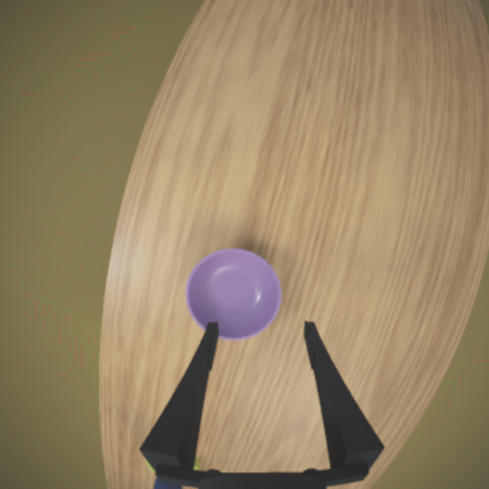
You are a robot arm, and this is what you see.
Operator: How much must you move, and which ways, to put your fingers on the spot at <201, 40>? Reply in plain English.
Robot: Estimate: 7.8 cm to the left, 28.5 cm up and 19.4 cm forward.
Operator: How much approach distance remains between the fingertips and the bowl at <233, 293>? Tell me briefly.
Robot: 11.7 cm forward.
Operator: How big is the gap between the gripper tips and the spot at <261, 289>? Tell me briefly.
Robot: Looks like 12.2 cm.
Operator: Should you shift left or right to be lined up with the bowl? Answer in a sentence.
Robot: It's left for the bowl.
